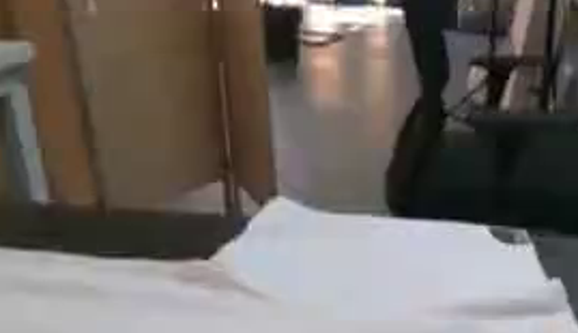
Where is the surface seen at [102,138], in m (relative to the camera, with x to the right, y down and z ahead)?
(-0.544, -0.075, 2.318)

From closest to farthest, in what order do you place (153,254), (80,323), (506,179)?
(80,323)
(153,254)
(506,179)

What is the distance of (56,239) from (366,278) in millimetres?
215

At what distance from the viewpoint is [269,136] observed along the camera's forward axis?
224.0 centimetres

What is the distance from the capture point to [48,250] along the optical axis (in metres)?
0.49

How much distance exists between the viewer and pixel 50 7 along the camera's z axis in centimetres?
222.7

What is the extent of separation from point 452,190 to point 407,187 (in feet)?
0.36

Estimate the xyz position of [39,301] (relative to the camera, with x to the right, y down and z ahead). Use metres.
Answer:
(-0.134, 0.076, 0.419)

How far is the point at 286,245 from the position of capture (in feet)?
1.53

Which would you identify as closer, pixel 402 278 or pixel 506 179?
pixel 402 278

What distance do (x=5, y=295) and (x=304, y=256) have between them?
0.551 ft

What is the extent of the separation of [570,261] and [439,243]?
0.09 m

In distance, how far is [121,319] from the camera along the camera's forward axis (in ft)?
1.30

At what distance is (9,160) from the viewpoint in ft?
4.18

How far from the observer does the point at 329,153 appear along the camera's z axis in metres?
3.25

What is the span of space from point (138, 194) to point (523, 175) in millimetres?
1395

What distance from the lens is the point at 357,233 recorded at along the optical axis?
1.570ft

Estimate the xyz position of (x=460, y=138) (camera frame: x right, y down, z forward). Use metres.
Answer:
(0.361, -0.060, 1.449)

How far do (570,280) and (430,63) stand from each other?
1.11m

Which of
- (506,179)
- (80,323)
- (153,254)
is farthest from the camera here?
(506,179)

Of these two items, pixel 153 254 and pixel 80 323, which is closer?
pixel 80 323

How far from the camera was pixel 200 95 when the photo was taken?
8.411 feet
